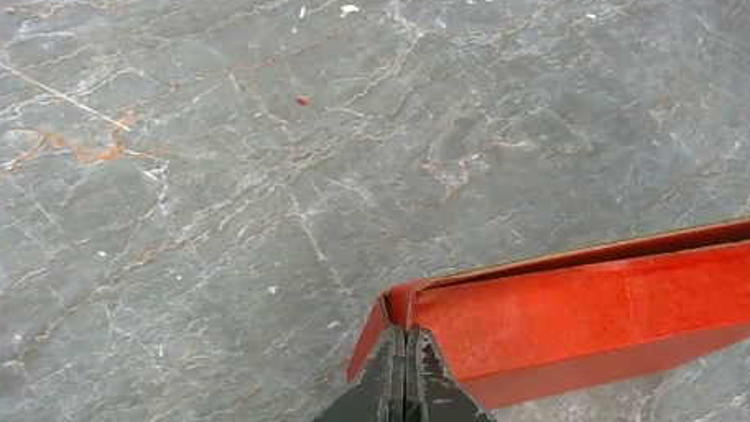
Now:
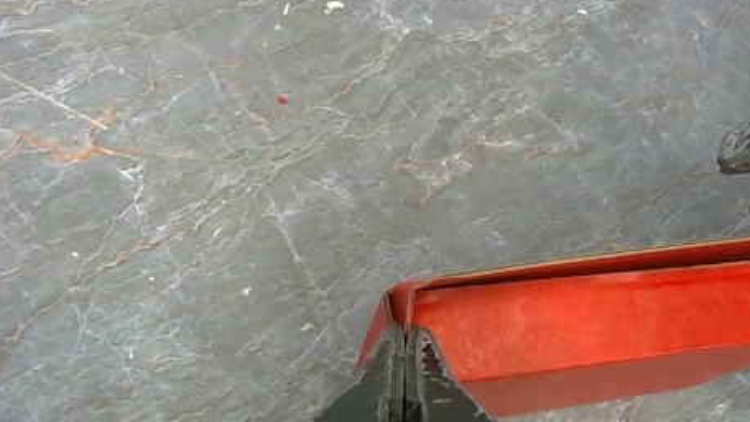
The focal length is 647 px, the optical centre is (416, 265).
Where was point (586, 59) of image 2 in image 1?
[595, 62]
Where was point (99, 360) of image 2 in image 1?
[130, 358]
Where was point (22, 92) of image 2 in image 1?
[44, 94]
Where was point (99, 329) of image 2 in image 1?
[128, 327]
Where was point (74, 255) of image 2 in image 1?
[101, 254]
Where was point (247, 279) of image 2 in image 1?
[273, 278]
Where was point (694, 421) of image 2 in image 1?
[713, 413]
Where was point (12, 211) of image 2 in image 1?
[38, 211]
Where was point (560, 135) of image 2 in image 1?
[573, 136]
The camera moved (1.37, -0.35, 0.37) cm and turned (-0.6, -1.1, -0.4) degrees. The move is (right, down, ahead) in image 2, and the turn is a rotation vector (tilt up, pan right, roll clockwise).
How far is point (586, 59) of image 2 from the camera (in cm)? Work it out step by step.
In image 1: (595, 62)
Lens distortion: small
With the camera's turn undone = (595, 62) rotated by (0.6, 1.1, 0.4) degrees = (611, 55)
Shift in x = 611 - 586 = 25 px
Pixels from centre = 611 - 416 = 195 px
Depth = (focal length * move right - pixels from centre * move ahead) / shift = (647 * 1.37 - 195 * 0.37) / 25 = (886.39 - 72.15) / 25 = 814.24 / 25 = 32.6 cm
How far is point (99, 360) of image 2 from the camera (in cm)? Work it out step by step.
In image 1: (130, 358)
Lens distortion: small
With the camera's turn undone = (130, 358) rotated by (0.6, 1.1, 0.4) degrees = (145, 348)
Shift in x = 145 - 99 = 46 px
Pixels from centre = 145 - 416 = -271 px
Depth = (focal length * move right - pixels from centre * move ahead) / shift = (647 * 1.37 - (-271) * 0.37) / 46 = (886.39 - (-100.27)) / 46 = 986.66 / 46 = 21.4 cm
